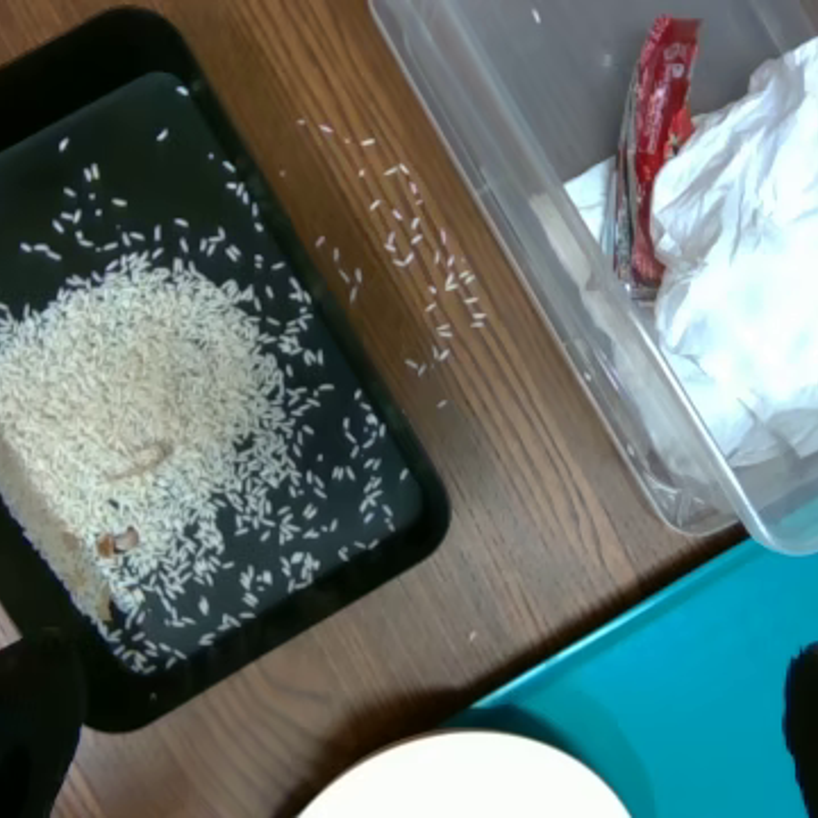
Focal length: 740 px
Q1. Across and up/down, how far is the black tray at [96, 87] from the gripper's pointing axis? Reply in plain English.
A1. It's 16.0 cm to the left and 5.8 cm up.

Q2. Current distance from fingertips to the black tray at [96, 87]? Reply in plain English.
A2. That's about 34.5 cm.

